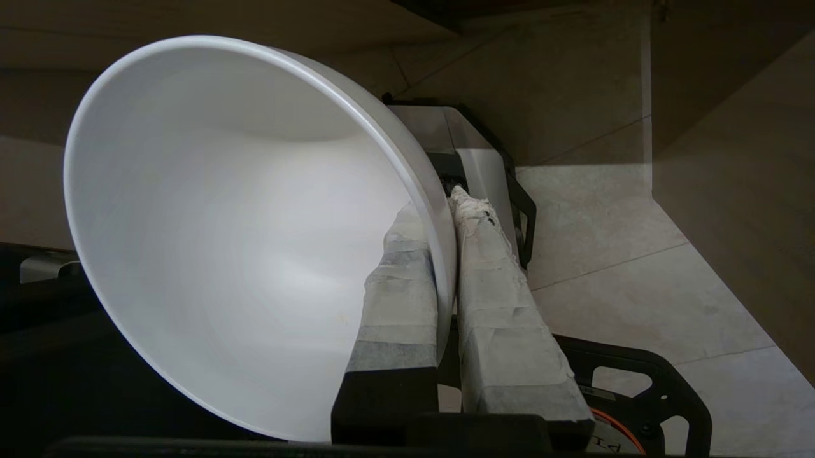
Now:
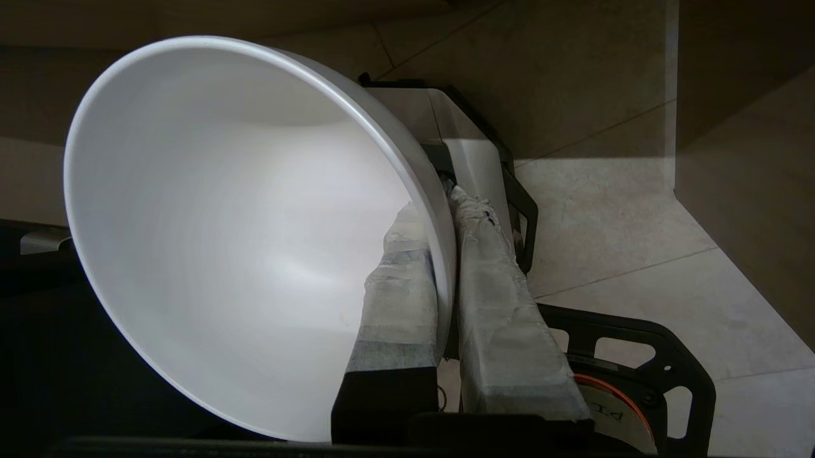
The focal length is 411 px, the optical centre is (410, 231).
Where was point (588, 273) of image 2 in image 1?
[580, 267]
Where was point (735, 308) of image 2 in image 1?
[709, 295]
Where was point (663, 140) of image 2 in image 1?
[642, 149]
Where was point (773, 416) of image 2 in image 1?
[745, 392]
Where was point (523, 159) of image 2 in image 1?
[523, 167]
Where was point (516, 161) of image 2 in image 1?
[517, 168]
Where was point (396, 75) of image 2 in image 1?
[411, 93]
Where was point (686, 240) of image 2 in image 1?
[664, 236]
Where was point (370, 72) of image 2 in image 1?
[392, 92]
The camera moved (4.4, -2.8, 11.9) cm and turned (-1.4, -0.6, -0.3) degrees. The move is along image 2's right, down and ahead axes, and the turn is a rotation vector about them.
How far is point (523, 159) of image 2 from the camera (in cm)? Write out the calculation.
Same point in image 1: (523, 167)
Lens distortion: small
Corrected for the turn = (523, 167) rotated by (1.4, 0.6, 0.3) degrees = (528, 157)
Shift in x = 528 − 523 = 5 px, too small to triangulate
Depth ≈ 85.5 cm
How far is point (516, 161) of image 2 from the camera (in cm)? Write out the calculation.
Same point in image 1: (517, 168)
Lens distortion: small
Corrected for the turn = (517, 168) rotated by (1.4, 0.6, 0.3) degrees = (522, 158)
Shift in x = 522 − 516 = 6 px, too small to triangulate
Depth ≈ 86.2 cm
